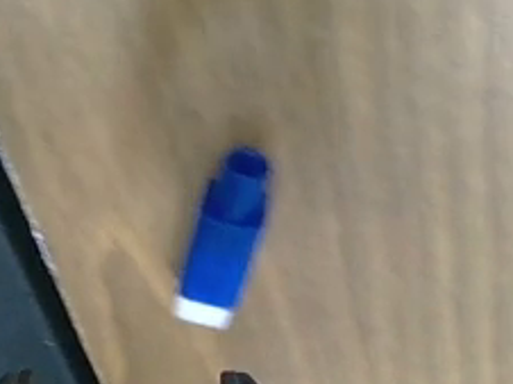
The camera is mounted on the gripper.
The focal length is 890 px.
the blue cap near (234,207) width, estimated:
12 millimetres
